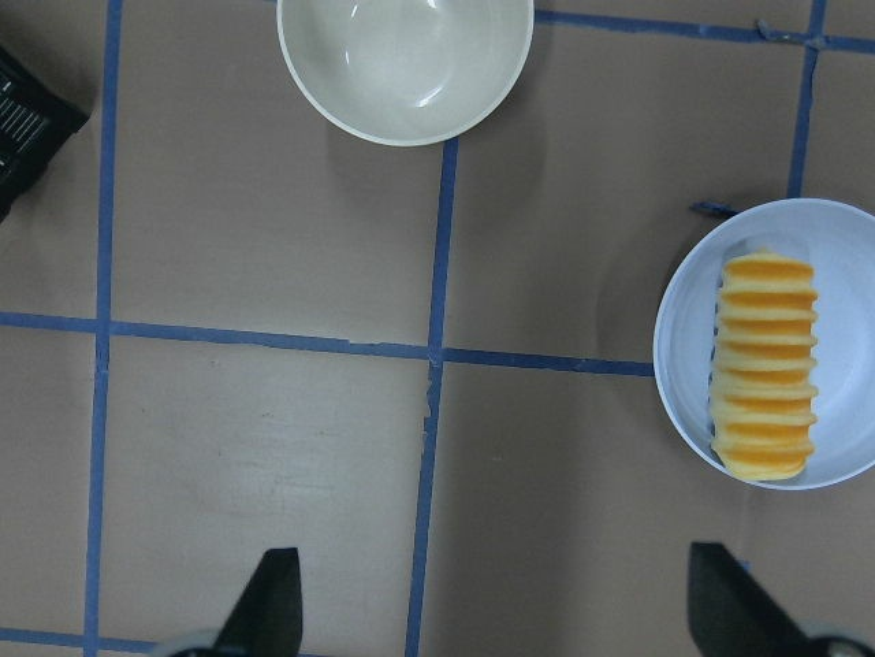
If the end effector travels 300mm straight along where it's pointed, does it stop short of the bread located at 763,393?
no
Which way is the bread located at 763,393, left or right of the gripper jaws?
right
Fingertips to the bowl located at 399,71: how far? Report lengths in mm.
364
